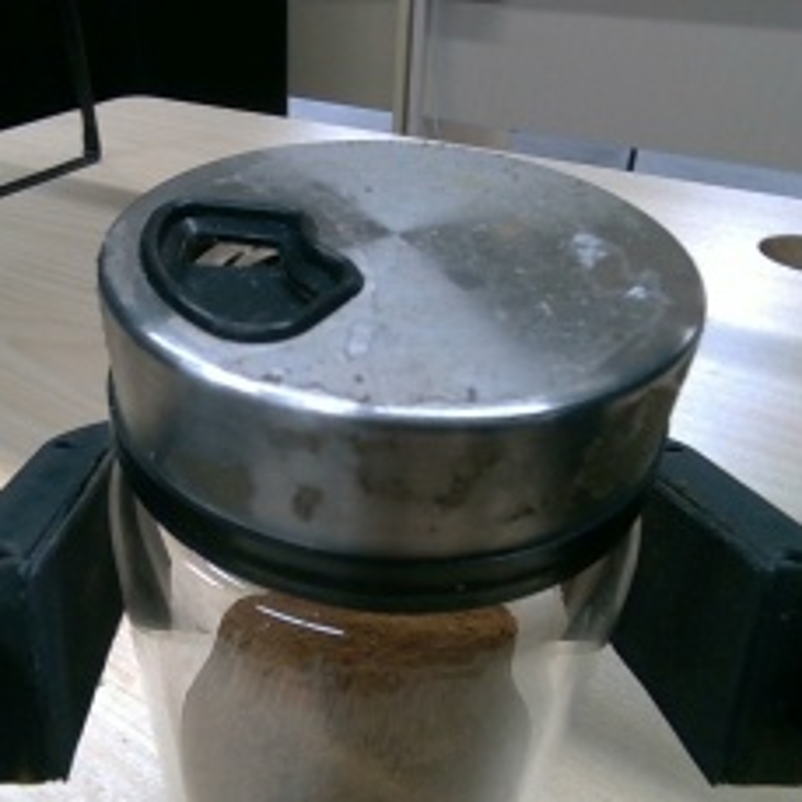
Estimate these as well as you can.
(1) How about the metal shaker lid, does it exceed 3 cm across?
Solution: yes
